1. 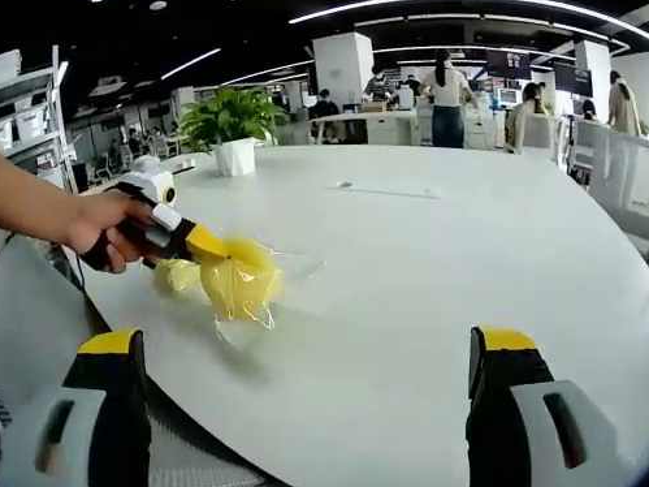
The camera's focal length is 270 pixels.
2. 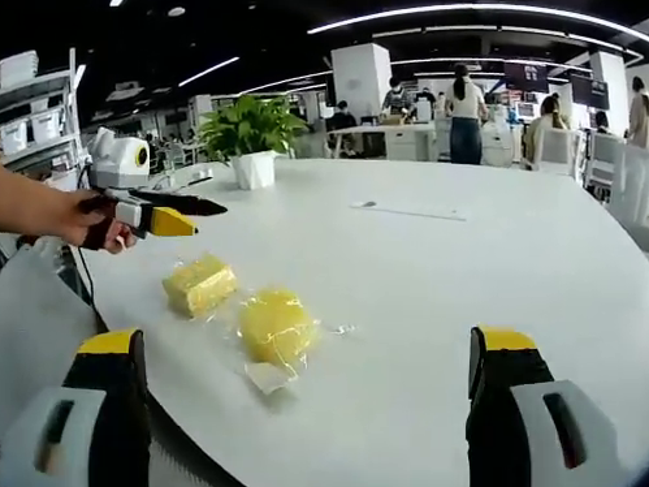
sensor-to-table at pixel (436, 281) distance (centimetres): 36.4
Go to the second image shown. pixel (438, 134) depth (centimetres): 293.7
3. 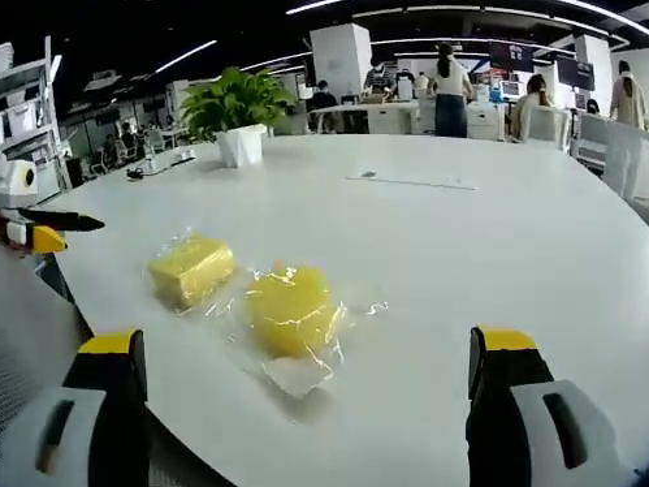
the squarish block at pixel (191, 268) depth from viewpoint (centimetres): 28.4
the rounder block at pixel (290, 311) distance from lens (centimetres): 21.4
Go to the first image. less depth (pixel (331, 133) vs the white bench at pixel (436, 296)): white bench at pixel (436, 296)
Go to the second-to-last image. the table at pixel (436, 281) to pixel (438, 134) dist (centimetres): 315.8
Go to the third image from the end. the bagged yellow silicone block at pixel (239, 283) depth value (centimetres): 26.5
